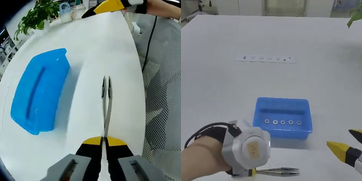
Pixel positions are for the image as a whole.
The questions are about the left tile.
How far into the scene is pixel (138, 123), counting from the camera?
About 11.1 cm.

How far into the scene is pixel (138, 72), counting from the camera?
About 15.2 cm.

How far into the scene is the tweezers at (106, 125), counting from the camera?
About 12.1 cm.

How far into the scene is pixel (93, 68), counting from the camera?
About 17.4 cm.

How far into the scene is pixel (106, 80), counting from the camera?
About 15.5 cm.

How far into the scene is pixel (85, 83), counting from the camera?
About 16.0 cm.

